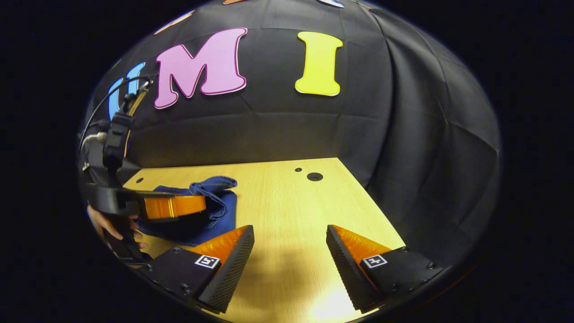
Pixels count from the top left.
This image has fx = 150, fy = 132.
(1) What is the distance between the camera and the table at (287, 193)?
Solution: 44 centimetres
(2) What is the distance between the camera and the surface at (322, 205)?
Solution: 38 centimetres
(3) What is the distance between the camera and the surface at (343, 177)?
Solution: 50 centimetres
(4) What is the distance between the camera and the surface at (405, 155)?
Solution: 42 centimetres
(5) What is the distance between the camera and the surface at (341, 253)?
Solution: 9 centimetres
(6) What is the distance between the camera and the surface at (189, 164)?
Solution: 56 centimetres
